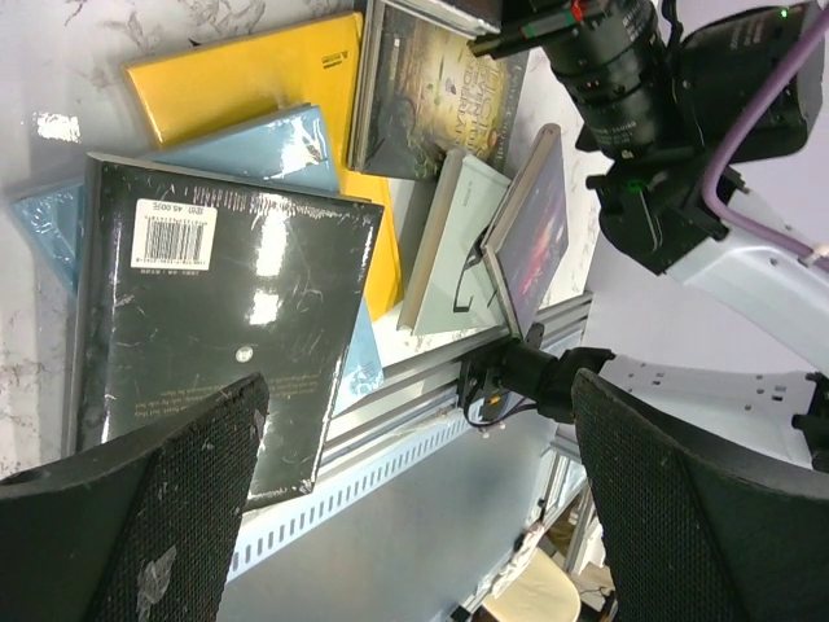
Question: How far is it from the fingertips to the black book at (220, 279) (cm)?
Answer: 15.1

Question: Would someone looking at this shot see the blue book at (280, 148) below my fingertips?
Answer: no

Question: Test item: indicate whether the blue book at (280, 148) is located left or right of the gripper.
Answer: left

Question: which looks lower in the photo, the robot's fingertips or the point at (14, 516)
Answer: the point at (14, 516)

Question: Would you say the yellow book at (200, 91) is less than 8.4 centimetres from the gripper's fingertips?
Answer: no

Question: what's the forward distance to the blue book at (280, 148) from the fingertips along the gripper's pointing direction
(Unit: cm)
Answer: 15.8

